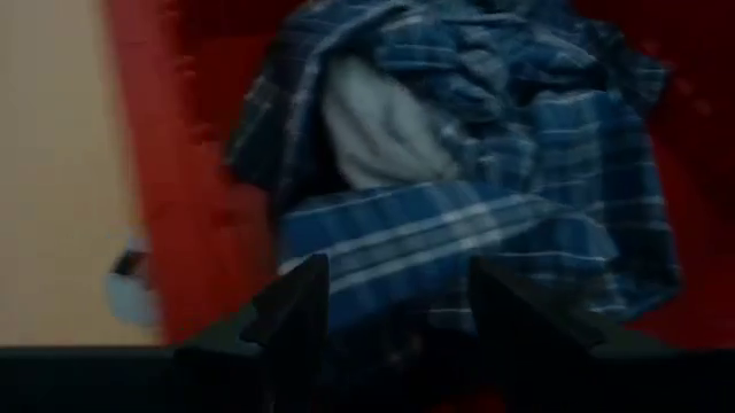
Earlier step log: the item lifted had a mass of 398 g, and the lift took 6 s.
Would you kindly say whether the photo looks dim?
Yes, it looks quite dim.
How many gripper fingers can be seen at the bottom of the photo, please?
Two dark gripper fingers can be seen.
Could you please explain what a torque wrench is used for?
A torque wrench is used to tighten a bolt or nut to a chosen torque.
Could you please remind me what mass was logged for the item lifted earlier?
The logged mass of the item was 398 g.
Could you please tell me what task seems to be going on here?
The gripper seems to be picking up or placing plaid cloth in a red container.
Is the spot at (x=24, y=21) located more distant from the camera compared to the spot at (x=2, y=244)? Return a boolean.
True
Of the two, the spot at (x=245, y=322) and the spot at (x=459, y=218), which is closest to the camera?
The spot at (x=245, y=322).
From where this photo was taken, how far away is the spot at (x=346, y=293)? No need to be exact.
0.16 meters.
